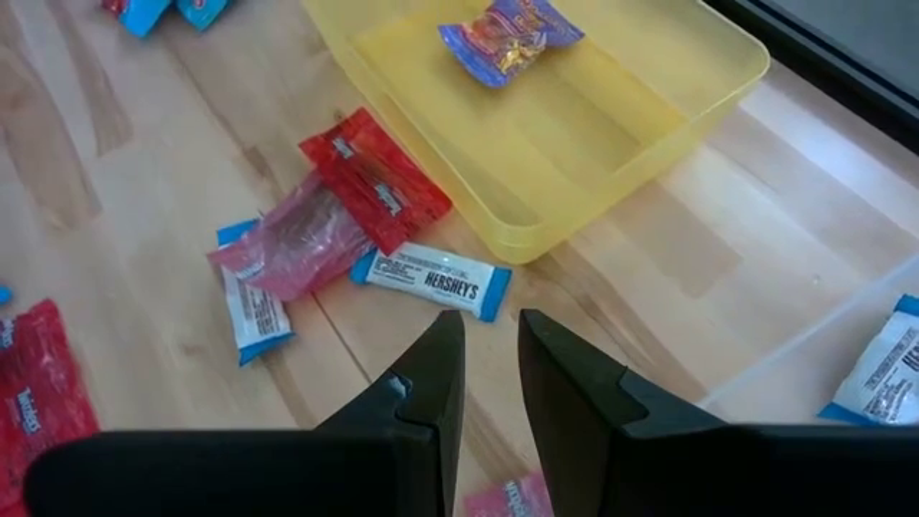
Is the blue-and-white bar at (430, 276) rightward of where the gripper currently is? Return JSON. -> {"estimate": false}
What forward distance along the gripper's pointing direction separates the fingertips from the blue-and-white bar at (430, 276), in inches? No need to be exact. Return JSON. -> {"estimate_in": 6}
